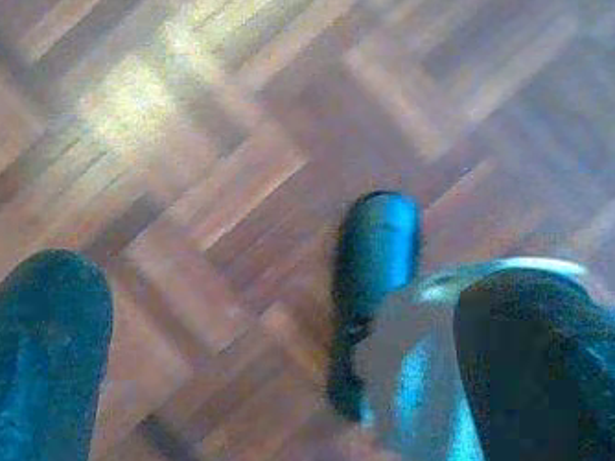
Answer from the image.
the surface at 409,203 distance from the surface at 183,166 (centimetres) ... 20.5
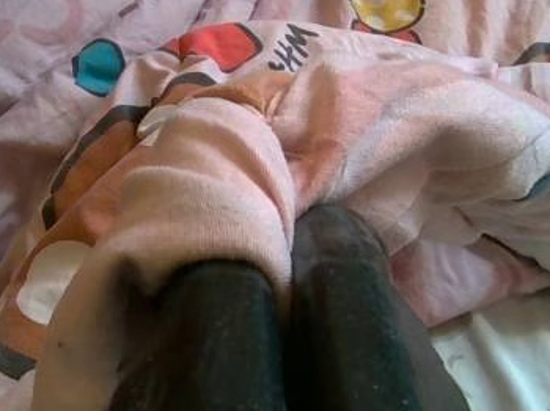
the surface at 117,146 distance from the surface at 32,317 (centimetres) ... 10.7
